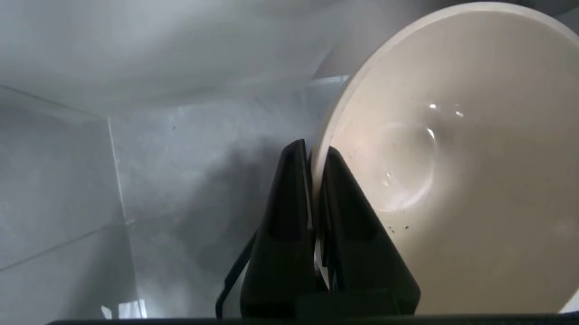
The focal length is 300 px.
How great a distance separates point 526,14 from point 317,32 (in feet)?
0.81

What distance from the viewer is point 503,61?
0.13 m

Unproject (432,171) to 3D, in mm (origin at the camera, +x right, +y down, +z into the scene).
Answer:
(79, 3, 162)

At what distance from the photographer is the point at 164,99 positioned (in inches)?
19.74

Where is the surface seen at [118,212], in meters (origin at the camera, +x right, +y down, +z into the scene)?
(-0.380, 0.103, 0.649)

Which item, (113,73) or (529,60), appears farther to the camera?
(113,73)

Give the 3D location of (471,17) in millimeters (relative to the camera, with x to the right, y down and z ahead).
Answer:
(66, -54, 106)

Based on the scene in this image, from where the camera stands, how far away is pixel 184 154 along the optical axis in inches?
26.34

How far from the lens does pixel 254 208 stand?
709mm

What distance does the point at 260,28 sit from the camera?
289mm

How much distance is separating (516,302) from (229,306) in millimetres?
441

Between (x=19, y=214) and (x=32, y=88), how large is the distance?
0.545 ft

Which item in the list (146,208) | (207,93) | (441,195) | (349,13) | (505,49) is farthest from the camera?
(146,208)

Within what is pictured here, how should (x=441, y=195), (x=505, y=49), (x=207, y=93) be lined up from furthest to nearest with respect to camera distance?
1. (x=207, y=93)
2. (x=441, y=195)
3. (x=505, y=49)

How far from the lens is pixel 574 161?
12.9 cm

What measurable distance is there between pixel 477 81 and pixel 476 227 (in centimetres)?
7.5

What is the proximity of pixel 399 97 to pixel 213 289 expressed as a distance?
71.7 cm

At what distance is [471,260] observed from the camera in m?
0.15

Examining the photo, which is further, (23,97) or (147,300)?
(147,300)

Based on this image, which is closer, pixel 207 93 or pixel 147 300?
pixel 207 93

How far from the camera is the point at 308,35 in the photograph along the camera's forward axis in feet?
1.08

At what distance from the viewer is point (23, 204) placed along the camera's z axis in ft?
1.26

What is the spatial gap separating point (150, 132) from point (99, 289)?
13.07 inches
